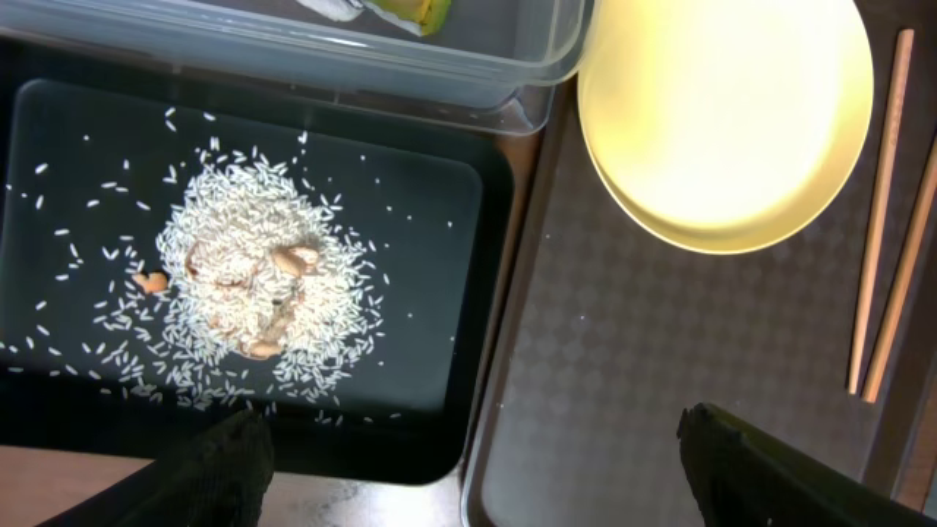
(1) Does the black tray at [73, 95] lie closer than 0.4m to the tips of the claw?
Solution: Yes.
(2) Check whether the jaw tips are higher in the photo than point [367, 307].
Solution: No.
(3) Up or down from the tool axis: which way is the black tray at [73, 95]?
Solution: Up.
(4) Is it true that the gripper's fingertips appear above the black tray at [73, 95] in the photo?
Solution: No.
